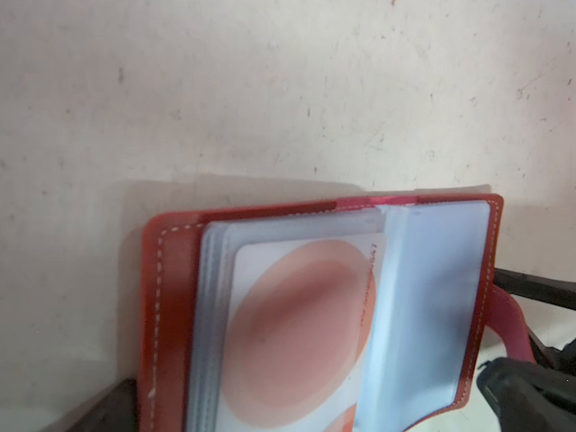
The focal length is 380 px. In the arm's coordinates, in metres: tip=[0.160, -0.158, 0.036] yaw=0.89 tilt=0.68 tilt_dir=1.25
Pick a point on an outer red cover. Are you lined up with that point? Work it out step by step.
Outer red cover: pixel (174, 230)
Going straight down, the gripper lands at: (282, 367)
Offset right in the image ≈ -0.025 m
Offset up in the image ≈ 0.042 m
Image right, in the arm's axes = (cos(yaw), sin(yaw)) = (cos(0.89), sin(0.89)) = (0.629, 0.777)
Image up, in the arm's axes = (-sin(yaw), cos(yaw)) = (-0.777, 0.629)
Move = offset right × image right + offset up × image up = -0.025 × (0.629, 0.777) + 0.042 × (-0.777, 0.629) = (-0.048, 0.007) m
Goal = tip + move = (0.160, -0.158) + (-0.048, 0.007) = (0.112, -0.151) m
Distance to move = √((-0.048)² + 0.007²) = 0.049 m
Lined up (within 0.02 m)? 0.049 ≥ 0.02, so no
